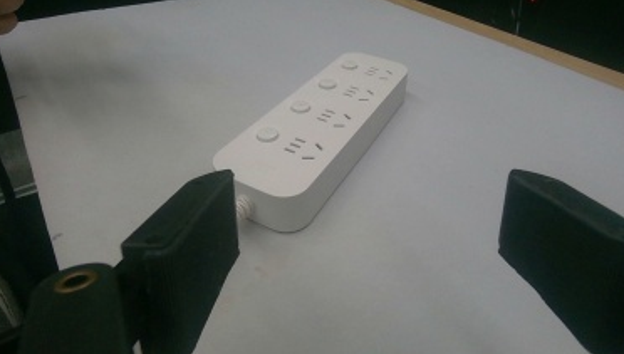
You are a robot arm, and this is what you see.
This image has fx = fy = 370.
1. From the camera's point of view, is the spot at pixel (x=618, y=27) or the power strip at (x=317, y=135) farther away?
I think the spot at pixel (x=618, y=27).
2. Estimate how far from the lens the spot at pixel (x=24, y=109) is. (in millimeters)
323 mm from the camera.
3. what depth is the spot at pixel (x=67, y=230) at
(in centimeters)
It's 22.6 cm away.
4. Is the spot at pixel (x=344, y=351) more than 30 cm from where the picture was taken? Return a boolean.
false
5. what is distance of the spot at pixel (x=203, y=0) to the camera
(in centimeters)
56.6 cm.
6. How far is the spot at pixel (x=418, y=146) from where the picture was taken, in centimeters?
Somewhere near 29.8 cm.
